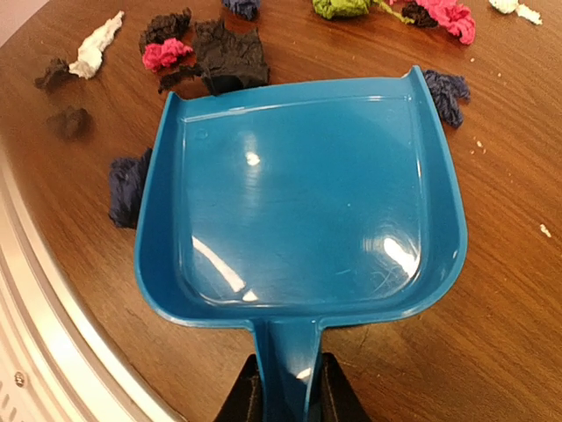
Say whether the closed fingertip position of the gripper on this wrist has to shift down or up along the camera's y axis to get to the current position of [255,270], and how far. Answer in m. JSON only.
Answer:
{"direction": "up", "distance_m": 0.032}

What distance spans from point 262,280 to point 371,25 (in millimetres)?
189

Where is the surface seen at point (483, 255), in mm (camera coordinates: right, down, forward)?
(94, 22, 119)

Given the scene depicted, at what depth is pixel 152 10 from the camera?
0.225 meters

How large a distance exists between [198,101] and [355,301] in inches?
4.48

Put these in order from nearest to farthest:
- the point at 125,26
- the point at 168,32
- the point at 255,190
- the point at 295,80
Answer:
the point at 255,190 < the point at 295,80 < the point at 168,32 < the point at 125,26

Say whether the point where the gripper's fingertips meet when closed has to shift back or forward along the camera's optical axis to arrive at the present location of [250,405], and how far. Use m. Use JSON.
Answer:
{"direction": "back", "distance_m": 0.029}

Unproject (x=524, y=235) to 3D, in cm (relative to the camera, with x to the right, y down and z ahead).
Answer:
(12.3, 1.3, 11.9)

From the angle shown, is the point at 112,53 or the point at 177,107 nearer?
the point at 177,107

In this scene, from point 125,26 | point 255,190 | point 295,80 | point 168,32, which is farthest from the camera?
point 125,26

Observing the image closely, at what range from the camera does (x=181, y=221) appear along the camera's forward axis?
120 mm

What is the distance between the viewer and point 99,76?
0.646 feet

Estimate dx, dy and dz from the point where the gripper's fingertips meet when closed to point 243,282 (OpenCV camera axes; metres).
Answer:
(-0.017, -0.027, 0.016)

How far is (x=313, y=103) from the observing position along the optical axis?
12.6cm

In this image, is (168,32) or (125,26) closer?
(168,32)

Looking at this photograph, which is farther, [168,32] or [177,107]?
[168,32]

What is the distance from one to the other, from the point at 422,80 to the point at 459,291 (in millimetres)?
95

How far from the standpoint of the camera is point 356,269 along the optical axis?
0.338 feet

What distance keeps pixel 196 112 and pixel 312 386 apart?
12.5 cm

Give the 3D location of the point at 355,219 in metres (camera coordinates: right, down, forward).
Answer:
(0.026, 0.004, 0.109)

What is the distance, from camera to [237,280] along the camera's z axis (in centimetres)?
10.9

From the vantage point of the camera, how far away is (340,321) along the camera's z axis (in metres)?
0.073

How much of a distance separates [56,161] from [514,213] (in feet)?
0.957

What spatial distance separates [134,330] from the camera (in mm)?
124

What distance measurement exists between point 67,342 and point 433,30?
31.6 cm

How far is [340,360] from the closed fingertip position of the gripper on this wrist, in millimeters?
30

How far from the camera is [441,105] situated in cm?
13.8
